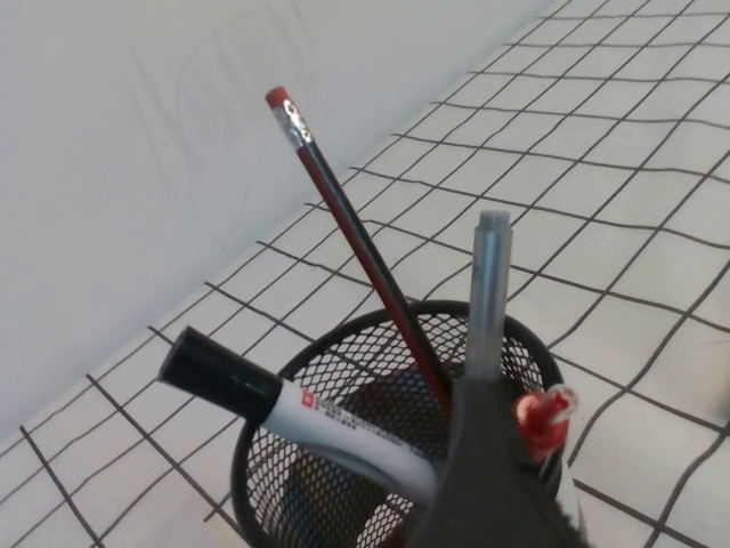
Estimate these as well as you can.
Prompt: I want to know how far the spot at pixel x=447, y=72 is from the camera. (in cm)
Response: Close to 60.0 centimetres.

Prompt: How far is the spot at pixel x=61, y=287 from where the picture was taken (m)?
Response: Approximately 0.460 metres.

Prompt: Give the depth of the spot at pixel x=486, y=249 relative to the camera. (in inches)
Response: I'd estimate 6.8 inches.

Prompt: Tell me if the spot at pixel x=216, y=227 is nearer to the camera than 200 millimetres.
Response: No

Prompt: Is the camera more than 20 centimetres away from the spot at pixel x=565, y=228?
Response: Yes

